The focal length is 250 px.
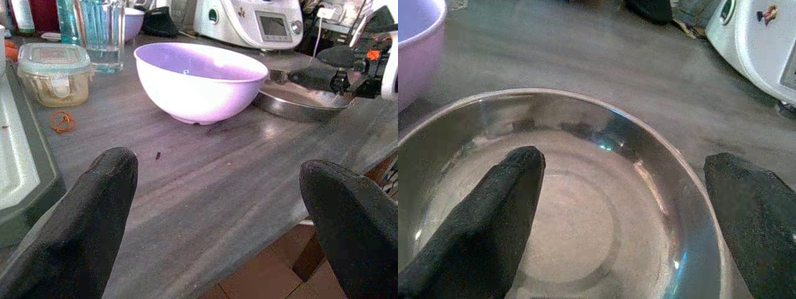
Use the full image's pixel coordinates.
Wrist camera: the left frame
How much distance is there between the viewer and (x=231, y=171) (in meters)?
0.227

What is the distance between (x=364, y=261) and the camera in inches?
2.59

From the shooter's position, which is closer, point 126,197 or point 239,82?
point 126,197

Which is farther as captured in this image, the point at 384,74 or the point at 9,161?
the point at 384,74

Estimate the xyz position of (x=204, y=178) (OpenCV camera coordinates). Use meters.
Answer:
(0.002, 0.024, 0.213)

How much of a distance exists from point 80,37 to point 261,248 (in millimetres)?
366

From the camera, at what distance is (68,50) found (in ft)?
0.970

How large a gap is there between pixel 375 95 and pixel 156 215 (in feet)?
0.982

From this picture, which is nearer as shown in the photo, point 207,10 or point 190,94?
point 190,94

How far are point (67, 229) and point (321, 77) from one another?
1.171 feet

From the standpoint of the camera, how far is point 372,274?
0.063m

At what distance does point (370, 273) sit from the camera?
2.51 inches

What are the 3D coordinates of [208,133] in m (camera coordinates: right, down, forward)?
(0.008, -0.018, 0.277)

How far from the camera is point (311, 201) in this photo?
94 mm

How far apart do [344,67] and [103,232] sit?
0.341 metres

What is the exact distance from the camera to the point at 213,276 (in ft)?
0.484

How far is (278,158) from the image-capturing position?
0.256 m

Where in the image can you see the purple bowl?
[199, 77]
